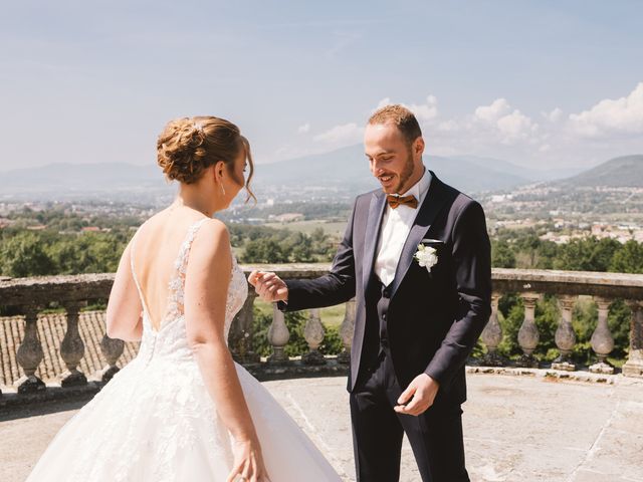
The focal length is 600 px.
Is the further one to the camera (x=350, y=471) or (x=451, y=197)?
(x=350, y=471)

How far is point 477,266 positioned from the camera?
240 cm

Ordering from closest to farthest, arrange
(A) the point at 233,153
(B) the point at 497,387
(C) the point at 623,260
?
(A) the point at 233,153
(B) the point at 497,387
(C) the point at 623,260

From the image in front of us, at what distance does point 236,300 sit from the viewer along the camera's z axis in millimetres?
2285

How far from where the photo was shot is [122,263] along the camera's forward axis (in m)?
2.49

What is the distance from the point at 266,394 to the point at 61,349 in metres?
3.63

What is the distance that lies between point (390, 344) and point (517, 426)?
8.63 feet

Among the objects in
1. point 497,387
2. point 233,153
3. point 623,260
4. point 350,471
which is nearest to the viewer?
point 233,153

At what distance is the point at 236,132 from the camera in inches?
89.9

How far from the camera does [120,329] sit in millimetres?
2592

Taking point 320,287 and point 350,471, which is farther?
point 350,471

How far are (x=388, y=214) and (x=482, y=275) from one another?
55 centimetres

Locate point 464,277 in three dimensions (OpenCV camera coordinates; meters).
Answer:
(0.58, 0.15, 2.41)

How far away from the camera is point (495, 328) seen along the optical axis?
6062 mm

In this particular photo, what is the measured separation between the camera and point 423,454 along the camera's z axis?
8.07 ft

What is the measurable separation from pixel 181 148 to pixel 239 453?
3.57 feet

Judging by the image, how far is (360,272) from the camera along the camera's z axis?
8.82 ft

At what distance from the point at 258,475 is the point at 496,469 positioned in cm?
247

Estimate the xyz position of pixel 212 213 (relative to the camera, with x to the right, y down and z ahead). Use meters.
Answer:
(-0.42, -0.11, 2.29)

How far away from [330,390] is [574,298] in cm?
262

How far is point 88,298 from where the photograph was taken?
5426mm

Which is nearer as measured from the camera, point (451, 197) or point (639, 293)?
point (451, 197)

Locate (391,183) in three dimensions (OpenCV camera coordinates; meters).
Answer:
(0.29, -0.24, 2.50)
